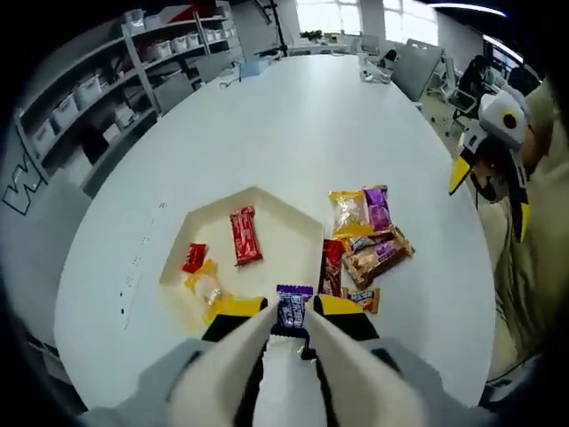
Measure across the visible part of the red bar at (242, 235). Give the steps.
Real span ≈ 2.8 cm
Edge pixels: (233, 237), (255, 234)
Span in pixels = √((255 − 233)² + (237 − 234)²) = 22 px
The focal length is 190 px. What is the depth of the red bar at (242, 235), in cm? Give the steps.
Depth = focal length × real span ÷ span in pixels = 190 × 2.8 ÷ 22 = 24.2 cm
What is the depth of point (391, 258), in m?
0.185
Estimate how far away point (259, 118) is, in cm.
44.8
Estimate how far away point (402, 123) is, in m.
0.359
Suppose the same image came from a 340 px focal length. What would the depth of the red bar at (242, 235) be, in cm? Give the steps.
Depth = focal length × real span ÷ span in pixels = 340 × 2.8 ÷ 22 = 43.3 cm
